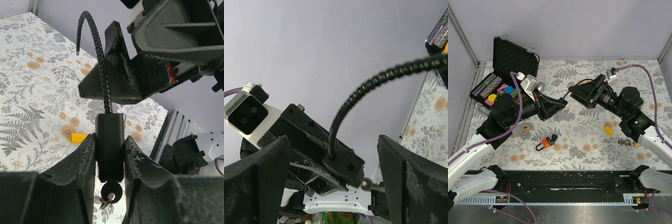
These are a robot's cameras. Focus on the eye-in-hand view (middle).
### distance left right from fingers to the lock located at <345, 163>? Tell me briefly.
For the lock located at <345, 163>: 1.0cm right.

